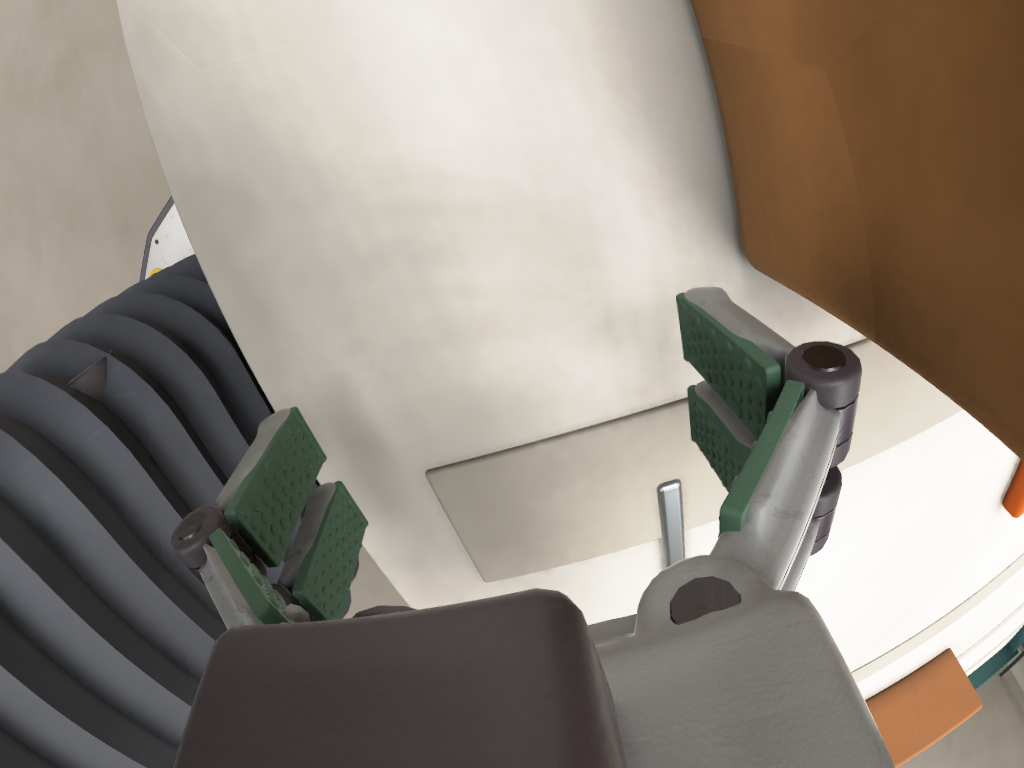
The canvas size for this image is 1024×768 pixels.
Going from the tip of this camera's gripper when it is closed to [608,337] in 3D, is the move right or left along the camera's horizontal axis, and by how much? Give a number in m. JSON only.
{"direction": "right", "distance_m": 0.038}

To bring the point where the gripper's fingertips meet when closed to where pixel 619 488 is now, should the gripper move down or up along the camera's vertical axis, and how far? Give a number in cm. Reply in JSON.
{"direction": "down", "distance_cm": 3.4}

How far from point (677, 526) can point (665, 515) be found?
0.012m

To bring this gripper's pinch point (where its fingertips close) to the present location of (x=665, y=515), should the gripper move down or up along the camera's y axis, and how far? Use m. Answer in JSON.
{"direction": "down", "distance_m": 0.050}

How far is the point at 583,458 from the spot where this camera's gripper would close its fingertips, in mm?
64

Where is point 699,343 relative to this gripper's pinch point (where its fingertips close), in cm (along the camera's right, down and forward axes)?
(5.1, -2.2, -2.4)

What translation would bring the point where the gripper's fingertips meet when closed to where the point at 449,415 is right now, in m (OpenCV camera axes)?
(-0.021, 0.000, 0.042)

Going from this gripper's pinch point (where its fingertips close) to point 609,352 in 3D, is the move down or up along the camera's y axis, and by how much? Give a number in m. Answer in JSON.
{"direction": "up", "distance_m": 0.023}

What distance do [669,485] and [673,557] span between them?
53mm

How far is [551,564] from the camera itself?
220 mm

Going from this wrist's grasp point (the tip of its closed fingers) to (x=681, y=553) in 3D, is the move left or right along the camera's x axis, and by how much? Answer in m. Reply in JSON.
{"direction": "right", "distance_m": 0.091}

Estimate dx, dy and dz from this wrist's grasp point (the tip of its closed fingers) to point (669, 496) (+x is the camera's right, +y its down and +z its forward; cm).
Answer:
(7.5, 3.9, 6.3)

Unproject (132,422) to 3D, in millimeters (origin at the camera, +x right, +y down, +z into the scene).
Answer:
(-183, 19, 171)

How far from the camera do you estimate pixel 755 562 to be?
52 mm

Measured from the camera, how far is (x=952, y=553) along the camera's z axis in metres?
0.296

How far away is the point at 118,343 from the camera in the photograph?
190 millimetres

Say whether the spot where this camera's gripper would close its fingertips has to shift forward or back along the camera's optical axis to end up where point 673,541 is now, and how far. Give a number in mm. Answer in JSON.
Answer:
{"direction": "forward", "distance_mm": 79}

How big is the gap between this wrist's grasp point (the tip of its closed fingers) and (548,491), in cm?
7.2

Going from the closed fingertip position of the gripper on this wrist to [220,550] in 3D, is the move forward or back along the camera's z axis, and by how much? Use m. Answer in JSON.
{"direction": "back", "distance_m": 0.058}
